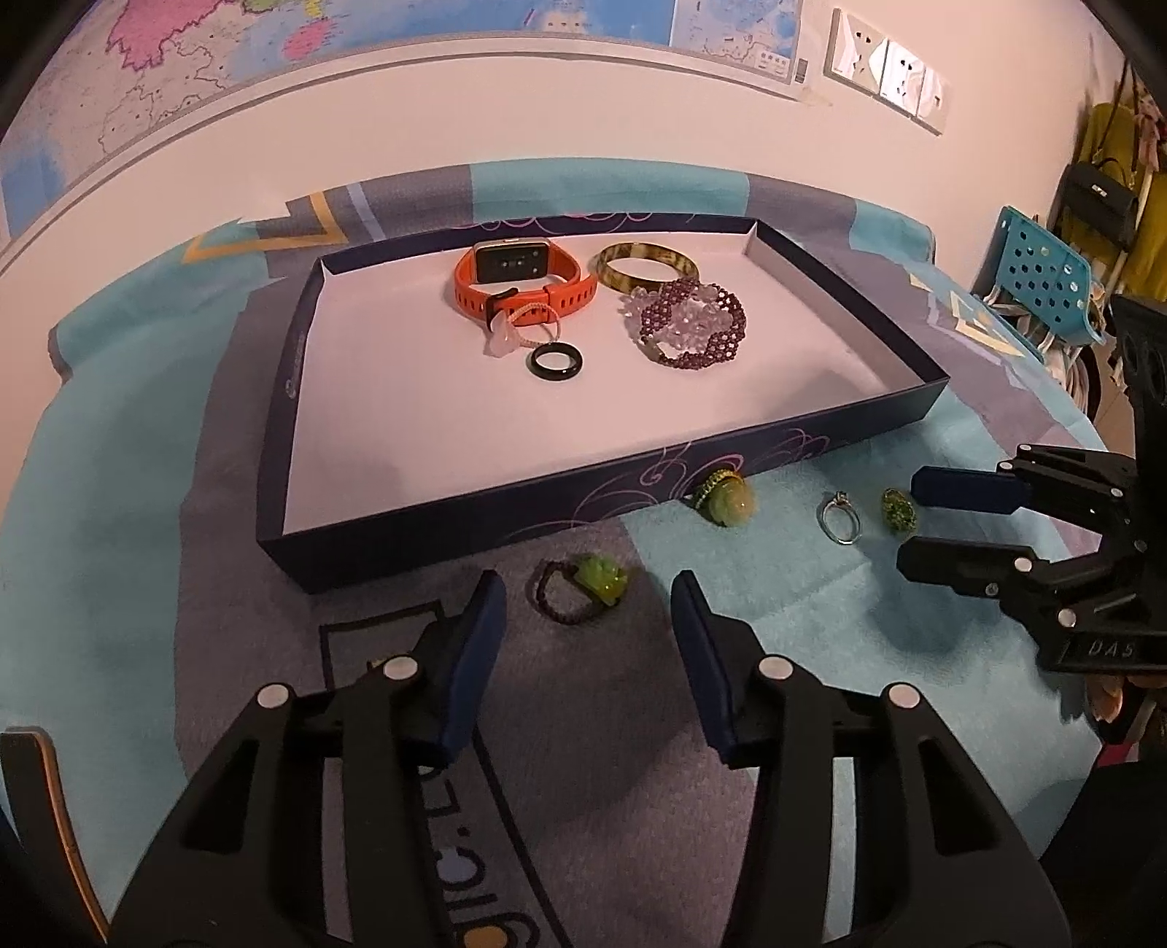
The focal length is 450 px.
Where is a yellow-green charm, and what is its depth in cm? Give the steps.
Location: (723, 498)
Endpoints: (710, 519), (744, 480)
Size in the image = sqrt((744 - 710)^2 + (519 - 480)^2) = 52 px
True size: about 1.8 cm
Distance = focal length * true size / size in the image = 450 * 1.8 / 52 = 15.6 cm
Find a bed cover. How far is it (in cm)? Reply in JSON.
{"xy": [589, 821], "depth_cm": 8.8}
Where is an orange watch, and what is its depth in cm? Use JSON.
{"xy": [529, 258], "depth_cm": 22.5}
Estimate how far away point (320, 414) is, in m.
0.160
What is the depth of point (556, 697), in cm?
10.9
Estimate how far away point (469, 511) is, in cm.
11.5
